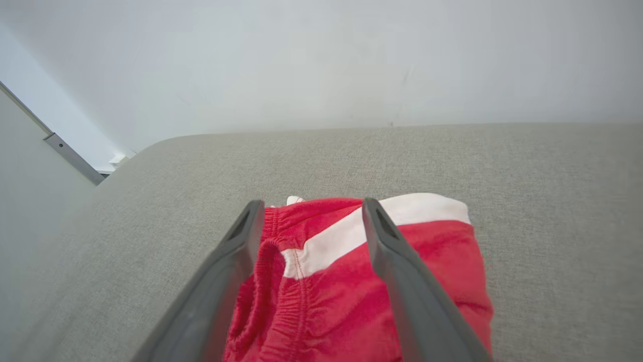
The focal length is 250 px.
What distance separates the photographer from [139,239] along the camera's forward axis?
10.93 inches

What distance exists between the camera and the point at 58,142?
86.6cm

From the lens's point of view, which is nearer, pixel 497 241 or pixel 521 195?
pixel 497 241

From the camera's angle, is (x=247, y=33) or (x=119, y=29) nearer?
(x=247, y=33)

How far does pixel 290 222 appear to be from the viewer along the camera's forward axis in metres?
0.181

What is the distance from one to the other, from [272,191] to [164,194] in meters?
0.173

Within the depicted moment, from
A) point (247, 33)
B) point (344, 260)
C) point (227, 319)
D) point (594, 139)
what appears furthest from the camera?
point (247, 33)

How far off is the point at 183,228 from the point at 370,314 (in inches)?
9.01

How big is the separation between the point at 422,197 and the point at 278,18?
16.66 inches

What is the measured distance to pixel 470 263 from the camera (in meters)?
0.133

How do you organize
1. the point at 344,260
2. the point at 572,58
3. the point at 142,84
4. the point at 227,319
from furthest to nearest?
the point at 142,84, the point at 572,58, the point at 344,260, the point at 227,319

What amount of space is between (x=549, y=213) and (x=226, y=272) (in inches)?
9.06

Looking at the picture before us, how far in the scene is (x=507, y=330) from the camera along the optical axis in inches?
5.37

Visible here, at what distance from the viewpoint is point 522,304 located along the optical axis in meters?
0.143

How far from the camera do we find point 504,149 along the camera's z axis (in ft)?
0.820

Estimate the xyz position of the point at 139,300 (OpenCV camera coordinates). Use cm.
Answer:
(-16.2, 11.0, 21.7)

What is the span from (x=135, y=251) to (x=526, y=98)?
58.8 centimetres

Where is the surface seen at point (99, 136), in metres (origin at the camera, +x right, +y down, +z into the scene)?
(-0.898, -0.174, 0.981)

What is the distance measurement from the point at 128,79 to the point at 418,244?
86.6 centimetres

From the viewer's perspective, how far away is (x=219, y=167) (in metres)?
0.354

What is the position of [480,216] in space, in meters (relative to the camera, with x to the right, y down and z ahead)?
(0.128, 0.030, 0.193)

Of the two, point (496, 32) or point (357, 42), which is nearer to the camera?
point (496, 32)

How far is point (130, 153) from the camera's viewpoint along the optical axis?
3.253ft
